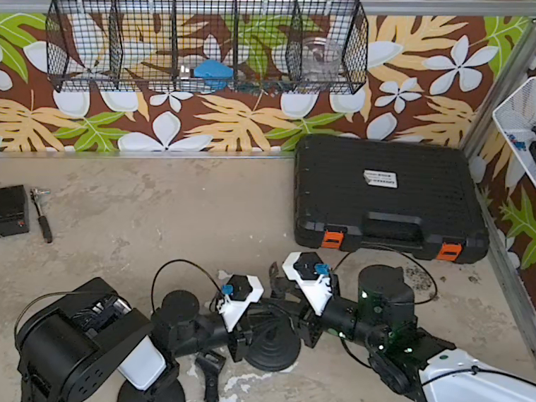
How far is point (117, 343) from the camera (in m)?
0.55
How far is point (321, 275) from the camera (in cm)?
71.5
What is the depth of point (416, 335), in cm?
69.3
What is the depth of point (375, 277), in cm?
68.2
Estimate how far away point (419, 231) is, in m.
1.02
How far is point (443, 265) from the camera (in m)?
1.04
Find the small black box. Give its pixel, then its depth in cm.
(8, 212), 107.7 cm
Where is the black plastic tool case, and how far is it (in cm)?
(379, 191), 107.6 cm
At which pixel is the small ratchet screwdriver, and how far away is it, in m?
(36, 194), 1.135 m
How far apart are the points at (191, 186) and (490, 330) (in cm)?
65.8
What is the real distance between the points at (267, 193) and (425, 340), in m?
0.55
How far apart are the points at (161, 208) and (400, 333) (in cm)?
59.7
